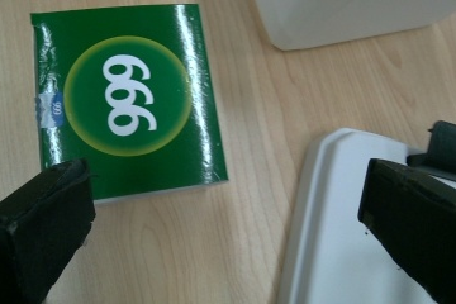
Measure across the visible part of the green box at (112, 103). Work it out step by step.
Actual size ≈ 7.5 cm
Edge pixels: (36, 110), (213, 95)
Size in pixels = √((213 - 36)² + (110 - 95)²) = 178 px
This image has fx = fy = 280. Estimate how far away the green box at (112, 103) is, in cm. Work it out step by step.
Distance from the camera = focal length · actual size / size in pixels = 280 · 7.5 / 178 = 11.8 cm
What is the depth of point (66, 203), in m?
0.072
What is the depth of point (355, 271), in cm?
16.4
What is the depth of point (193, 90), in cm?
12.1
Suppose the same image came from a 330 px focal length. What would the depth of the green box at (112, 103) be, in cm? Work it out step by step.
Distance from the camera = focal length · actual size / size in pixels = 330 · 7.5 / 178 = 13.9 cm
